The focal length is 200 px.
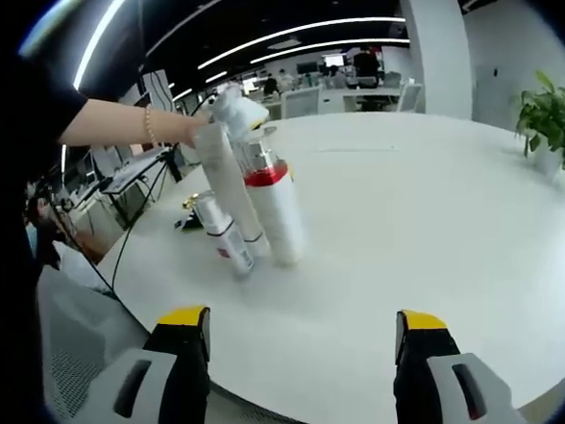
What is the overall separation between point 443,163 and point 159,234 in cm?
70.0

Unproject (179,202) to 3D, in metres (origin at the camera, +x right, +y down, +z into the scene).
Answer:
(-0.299, -0.029, 0.530)

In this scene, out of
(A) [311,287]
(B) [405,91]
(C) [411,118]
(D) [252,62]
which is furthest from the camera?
(D) [252,62]

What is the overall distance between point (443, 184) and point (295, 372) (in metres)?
0.404

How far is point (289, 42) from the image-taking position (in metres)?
3.968

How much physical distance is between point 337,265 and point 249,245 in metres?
0.119

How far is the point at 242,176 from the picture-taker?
21.4 centimetres

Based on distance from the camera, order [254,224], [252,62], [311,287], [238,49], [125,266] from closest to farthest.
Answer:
[311,287] → [254,224] → [125,266] → [238,49] → [252,62]

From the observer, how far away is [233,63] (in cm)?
421.4

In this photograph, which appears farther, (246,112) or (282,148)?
(282,148)

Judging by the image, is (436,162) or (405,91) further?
(405,91)

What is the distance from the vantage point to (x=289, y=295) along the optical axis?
8.63 inches

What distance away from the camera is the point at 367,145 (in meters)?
0.526

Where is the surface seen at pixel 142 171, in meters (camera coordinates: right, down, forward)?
(-0.484, -0.141, 0.565)

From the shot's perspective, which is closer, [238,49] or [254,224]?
[254,224]

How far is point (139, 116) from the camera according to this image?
0.805ft

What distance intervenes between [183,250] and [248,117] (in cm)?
25.8

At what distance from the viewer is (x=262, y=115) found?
277mm

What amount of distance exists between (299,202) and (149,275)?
0.320 metres

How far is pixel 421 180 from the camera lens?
0.332 m

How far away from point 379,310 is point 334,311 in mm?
47

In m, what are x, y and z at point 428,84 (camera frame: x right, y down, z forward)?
(1.842, -1.687, 1.702)

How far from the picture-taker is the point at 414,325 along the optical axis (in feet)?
0.230
